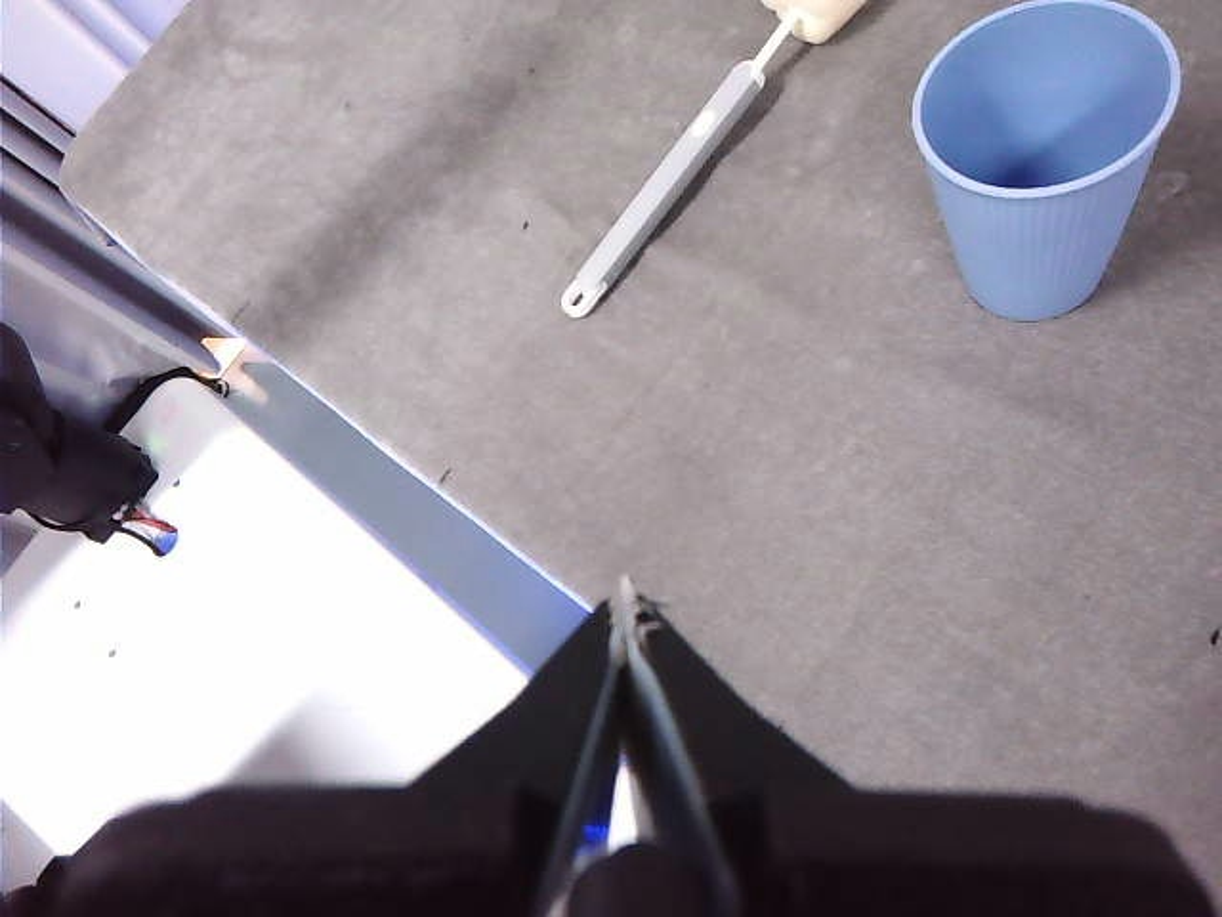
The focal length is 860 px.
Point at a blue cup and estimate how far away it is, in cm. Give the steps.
Pixel: (1045, 106)
Edge pixels: (915, 98), (1137, 192)
Apparent size = sqrt((1137 - 915)^2 + (192 - 98)^2) = 241 px
Real size: about 8.1 cm
Distance from the camera = focal length * real size / apparent size = 860 * 8.1 / 241 = 28.9 cm
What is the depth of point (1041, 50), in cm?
30.6
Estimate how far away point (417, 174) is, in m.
0.552
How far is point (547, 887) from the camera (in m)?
0.072
